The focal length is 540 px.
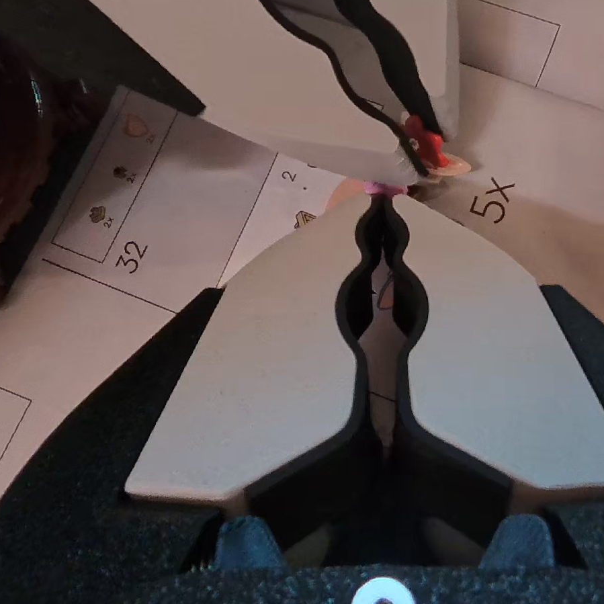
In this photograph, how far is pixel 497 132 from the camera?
0.491 feet

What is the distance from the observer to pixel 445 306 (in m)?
0.089

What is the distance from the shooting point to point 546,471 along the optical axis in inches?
2.54

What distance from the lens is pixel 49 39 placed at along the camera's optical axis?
9.0 centimetres

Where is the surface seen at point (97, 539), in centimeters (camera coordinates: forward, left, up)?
(6.7, 2.1, -2.5)

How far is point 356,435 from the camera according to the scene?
7.3 cm

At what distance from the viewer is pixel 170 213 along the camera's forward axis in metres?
0.165

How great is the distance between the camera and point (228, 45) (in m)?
0.097

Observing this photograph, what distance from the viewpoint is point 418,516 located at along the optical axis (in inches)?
5.57

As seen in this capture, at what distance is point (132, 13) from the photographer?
0.298ft
